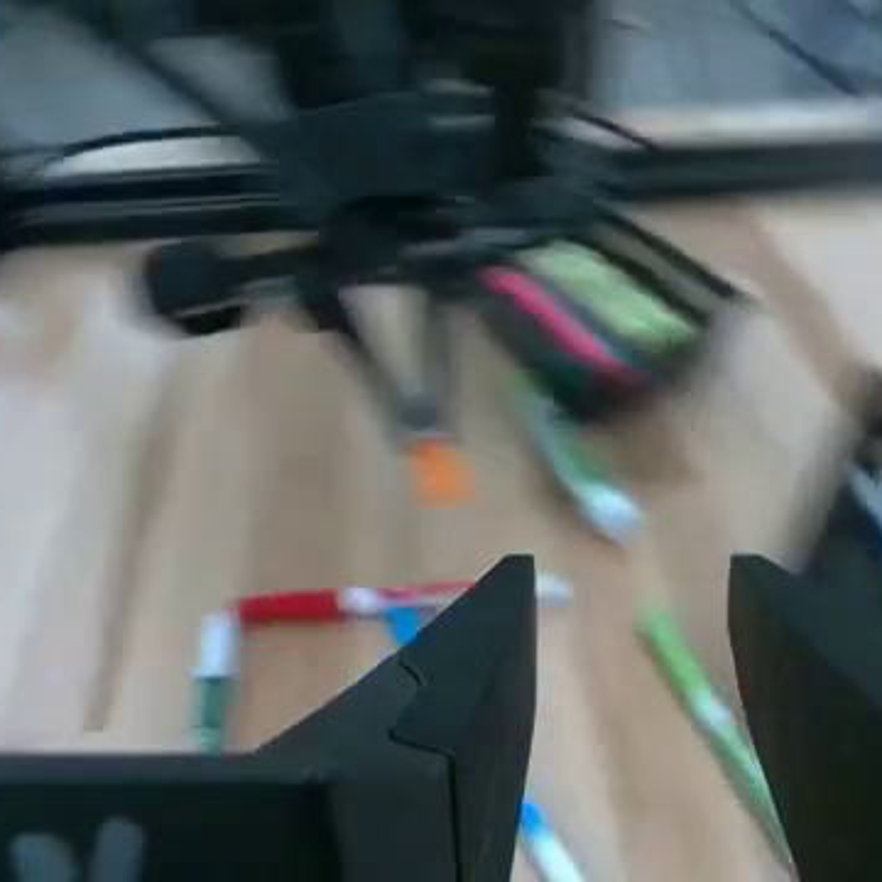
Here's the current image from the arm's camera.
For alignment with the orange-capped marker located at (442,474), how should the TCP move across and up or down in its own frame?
Left: 6.8 centimetres, then down: 9.4 centimetres
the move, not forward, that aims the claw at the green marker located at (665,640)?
Right: 3.2 centimetres, then down: 12.7 centimetres
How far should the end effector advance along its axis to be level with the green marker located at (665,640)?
Around 17.3 centimetres
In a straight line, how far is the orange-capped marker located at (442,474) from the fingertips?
Around 29.1 centimetres
